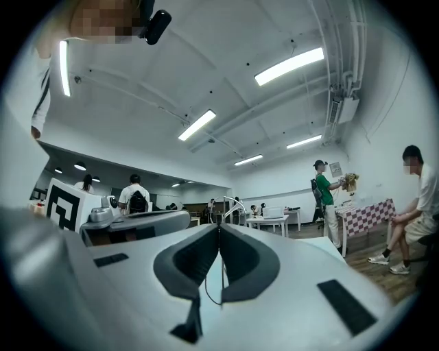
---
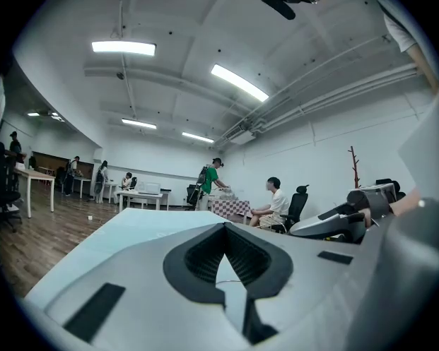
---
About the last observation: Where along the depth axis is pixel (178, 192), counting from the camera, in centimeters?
The depth is 429 cm.
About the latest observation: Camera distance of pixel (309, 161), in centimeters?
It's 200 cm away.
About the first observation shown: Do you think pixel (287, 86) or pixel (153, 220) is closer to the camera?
Pretty sure it's pixel (153, 220).
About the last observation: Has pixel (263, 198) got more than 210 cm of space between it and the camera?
yep
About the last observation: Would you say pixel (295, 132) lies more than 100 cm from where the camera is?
yep
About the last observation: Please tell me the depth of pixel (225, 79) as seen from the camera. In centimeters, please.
That's 148 cm.
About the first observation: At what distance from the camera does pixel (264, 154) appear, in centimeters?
Depth: 426 cm.
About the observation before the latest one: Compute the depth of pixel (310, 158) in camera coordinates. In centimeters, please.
I'd estimate 320 cm.
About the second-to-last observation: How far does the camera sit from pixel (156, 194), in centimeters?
That's 422 cm.
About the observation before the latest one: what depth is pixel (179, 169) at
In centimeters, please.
Looks like 351 cm.
